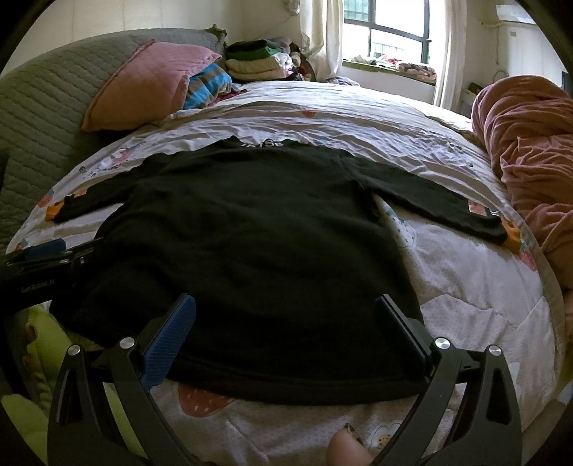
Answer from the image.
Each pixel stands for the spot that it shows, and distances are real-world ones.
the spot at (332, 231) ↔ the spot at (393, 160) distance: 11.5 in
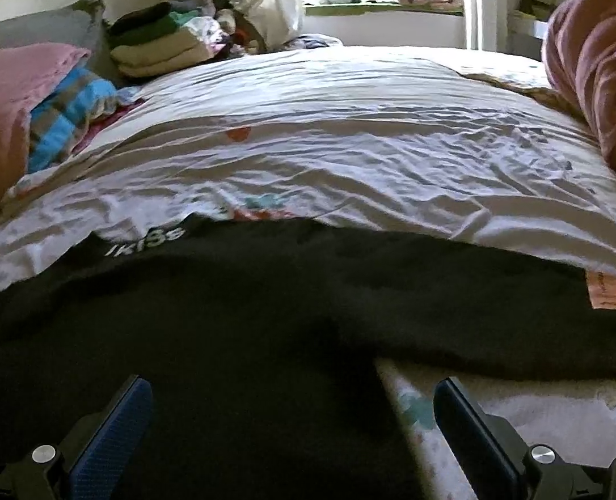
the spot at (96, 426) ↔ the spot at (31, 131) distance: 31.4 in
